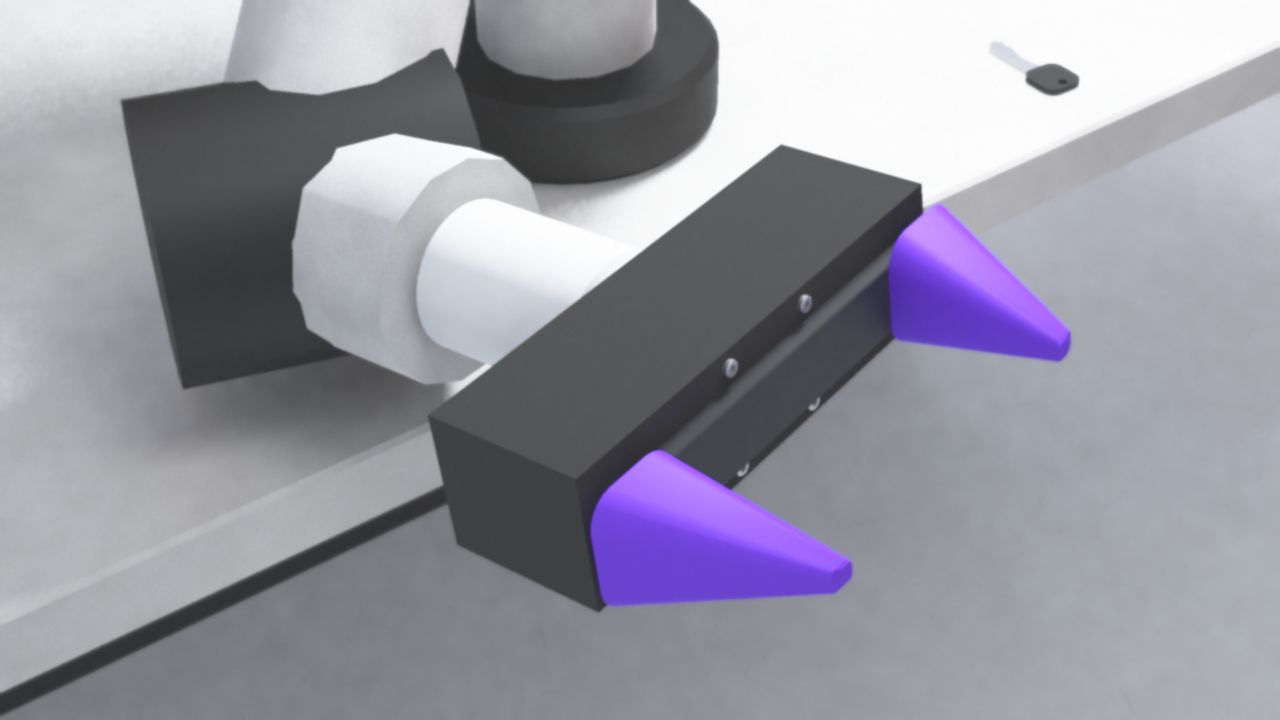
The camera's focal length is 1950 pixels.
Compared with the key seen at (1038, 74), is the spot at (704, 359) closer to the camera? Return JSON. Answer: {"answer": true}
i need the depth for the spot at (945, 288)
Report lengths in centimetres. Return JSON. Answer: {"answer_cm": 54.1}
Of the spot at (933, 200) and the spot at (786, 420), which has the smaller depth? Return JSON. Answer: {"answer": "spot at (786, 420)"}
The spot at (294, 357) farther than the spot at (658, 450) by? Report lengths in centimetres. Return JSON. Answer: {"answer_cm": 12.6}
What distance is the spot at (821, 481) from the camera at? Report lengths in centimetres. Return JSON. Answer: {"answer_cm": 179.6}
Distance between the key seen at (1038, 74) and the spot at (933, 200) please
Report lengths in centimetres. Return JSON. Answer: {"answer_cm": 10.5}
